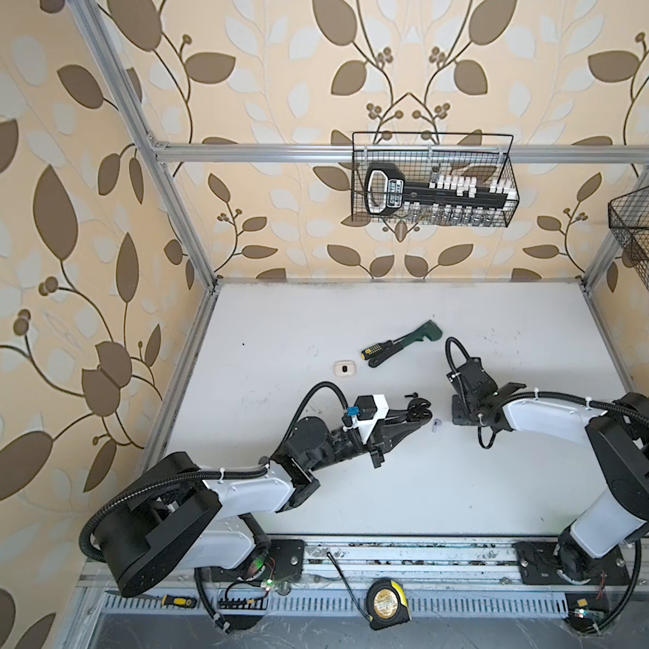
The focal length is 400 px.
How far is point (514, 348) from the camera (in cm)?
108.5
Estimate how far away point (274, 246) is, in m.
1.17
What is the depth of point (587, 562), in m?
0.65
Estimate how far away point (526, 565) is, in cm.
74.2
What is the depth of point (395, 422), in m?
0.73
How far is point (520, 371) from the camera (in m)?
1.04
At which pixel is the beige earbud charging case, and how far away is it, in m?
(342, 369), 1.004 m
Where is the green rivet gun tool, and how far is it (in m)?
(376, 353), 1.041 m
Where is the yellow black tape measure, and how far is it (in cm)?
(386, 606), 68.0 cm
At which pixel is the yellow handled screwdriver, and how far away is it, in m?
(172, 601), 0.703 m
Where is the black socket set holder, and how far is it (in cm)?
(387, 191), 84.9 cm
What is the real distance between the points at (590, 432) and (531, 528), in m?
0.42
